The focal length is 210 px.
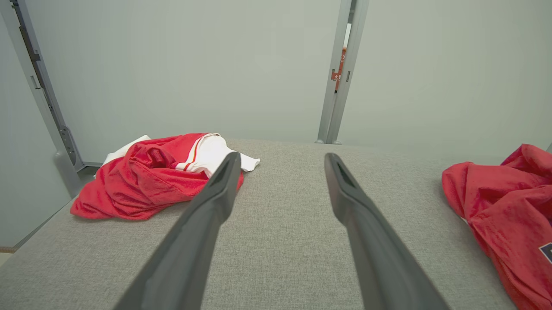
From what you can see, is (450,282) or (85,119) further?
(85,119)

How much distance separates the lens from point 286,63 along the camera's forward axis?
2.226 feet

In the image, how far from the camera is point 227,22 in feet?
2.04

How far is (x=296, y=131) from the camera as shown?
78.6 centimetres

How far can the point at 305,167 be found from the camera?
382 millimetres

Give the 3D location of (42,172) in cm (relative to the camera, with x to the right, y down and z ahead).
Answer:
(-62.7, 6.3, 53.8)

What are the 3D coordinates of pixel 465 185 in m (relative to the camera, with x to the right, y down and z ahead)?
(0.275, 0.053, 0.296)

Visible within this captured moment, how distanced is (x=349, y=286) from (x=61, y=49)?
38.95 inches

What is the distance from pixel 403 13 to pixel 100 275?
2.883 ft

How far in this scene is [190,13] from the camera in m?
0.61

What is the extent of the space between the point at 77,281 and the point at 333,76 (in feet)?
2.42

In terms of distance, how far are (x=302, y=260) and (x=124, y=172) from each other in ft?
0.78

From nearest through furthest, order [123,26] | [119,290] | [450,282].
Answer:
[119,290] → [450,282] → [123,26]

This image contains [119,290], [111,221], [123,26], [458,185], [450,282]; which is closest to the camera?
[119,290]

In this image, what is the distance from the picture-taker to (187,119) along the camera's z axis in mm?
759

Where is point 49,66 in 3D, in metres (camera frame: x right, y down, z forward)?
(-0.755, -0.276, 0.662)

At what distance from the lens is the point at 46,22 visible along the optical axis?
1.977 ft

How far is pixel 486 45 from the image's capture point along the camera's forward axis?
25.75 inches

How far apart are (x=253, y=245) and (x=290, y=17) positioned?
24.94 inches

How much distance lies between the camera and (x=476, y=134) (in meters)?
0.80

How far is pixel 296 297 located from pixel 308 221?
0.303ft

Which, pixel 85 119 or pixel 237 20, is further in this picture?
pixel 85 119
